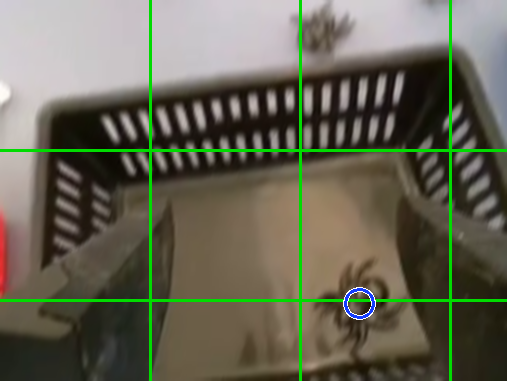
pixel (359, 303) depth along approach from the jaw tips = 2.5 inches
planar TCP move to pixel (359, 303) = right 1.4 inches and down 2.7 inches
